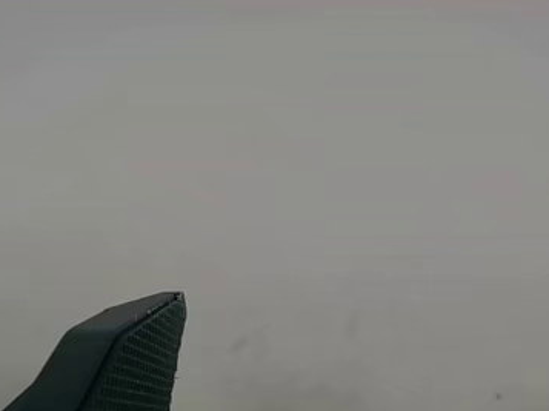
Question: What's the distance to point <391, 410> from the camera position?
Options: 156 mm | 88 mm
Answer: 156 mm

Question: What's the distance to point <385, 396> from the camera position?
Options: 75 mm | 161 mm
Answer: 161 mm

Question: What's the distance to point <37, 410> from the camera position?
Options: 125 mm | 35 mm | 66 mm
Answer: 66 mm

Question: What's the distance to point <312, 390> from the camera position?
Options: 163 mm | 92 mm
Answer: 163 mm

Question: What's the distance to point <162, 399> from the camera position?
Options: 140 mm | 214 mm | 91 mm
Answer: 91 mm

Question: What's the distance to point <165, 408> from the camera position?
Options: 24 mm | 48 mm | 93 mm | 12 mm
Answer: 93 mm

